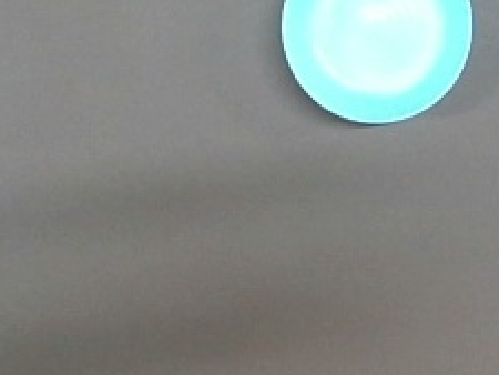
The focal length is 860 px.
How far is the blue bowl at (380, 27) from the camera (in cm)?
56.1
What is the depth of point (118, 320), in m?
0.625
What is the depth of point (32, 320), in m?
0.626
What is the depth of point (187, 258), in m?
0.615
